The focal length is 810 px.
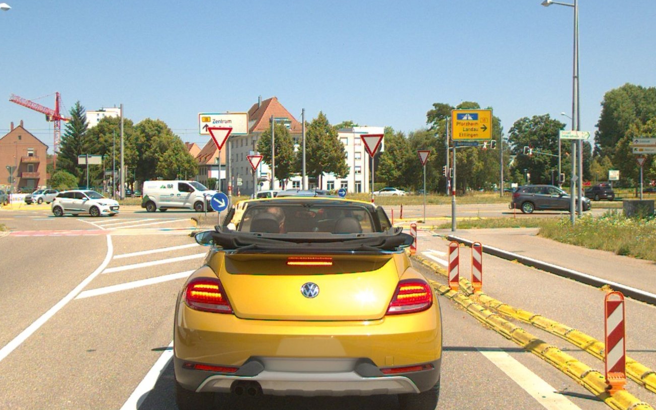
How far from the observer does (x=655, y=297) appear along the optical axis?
459 inches

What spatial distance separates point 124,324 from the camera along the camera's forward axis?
367 inches

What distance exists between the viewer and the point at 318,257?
5.06 m

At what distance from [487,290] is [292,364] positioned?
8620 millimetres

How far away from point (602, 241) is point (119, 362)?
15.1m

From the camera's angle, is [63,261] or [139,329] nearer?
[139,329]

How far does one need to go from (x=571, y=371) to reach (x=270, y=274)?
3.16m

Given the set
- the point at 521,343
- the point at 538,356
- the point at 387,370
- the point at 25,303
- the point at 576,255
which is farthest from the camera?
the point at 576,255

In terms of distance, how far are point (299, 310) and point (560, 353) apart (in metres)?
3.49

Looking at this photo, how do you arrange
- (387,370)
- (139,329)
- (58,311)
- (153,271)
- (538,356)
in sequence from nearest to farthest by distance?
(387,370) → (538,356) → (139,329) → (58,311) → (153,271)

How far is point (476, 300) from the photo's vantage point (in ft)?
37.5

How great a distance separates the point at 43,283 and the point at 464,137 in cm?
1985

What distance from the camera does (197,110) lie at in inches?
1174

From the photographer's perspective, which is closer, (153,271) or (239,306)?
(239,306)

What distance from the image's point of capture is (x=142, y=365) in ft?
23.3

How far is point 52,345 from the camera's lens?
812 centimetres

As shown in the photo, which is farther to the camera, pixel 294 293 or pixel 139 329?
pixel 139 329

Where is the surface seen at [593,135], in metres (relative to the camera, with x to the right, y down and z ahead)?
(8.40, -2.11, 25.73)

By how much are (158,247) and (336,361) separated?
57.6 feet

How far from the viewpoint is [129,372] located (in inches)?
267

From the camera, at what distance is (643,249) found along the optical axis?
17427 mm

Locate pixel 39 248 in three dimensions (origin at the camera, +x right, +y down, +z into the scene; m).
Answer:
(-8.30, 1.20, 23.36)

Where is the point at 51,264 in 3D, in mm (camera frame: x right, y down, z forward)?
(-6126, 1249, 17907)
